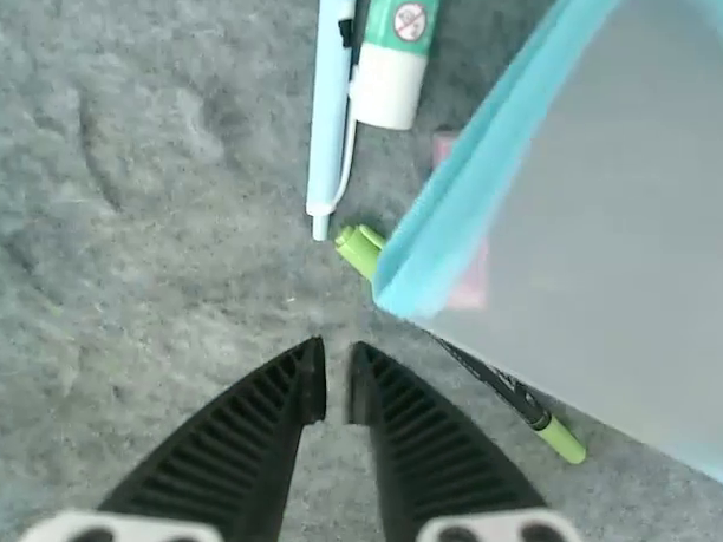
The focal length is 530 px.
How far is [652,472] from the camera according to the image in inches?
8.96

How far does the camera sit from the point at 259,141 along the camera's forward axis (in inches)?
6.91

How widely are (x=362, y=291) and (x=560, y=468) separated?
0.12 m

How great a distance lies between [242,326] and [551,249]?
4.60 inches

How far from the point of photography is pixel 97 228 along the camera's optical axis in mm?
190

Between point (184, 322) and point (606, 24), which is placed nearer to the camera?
point (606, 24)

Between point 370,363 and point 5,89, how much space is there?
5.81 inches

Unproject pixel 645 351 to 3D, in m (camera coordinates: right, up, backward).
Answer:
(0.108, -0.031, -0.202)

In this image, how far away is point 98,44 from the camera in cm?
16.5

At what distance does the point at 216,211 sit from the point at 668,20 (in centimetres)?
15.4

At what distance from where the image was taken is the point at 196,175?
0.593ft

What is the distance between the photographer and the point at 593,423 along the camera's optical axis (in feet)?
0.71

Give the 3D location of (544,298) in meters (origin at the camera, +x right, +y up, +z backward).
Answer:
(0.067, -0.010, -0.194)

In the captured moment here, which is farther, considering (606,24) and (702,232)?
(702,232)

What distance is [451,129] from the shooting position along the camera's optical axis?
17.2 cm

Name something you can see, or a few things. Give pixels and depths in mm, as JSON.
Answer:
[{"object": "green-and-white glue stick", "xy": [393, 50], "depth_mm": 148}, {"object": "green marker", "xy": [360, 245], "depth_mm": 180}, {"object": "light blue pen", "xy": [331, 108], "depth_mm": 164}, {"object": "translucent pouch", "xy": [594, 226], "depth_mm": 183}]

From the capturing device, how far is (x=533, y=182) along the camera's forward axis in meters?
0.18

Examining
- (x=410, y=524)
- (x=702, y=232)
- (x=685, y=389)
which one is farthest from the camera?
(x=685, y=389)
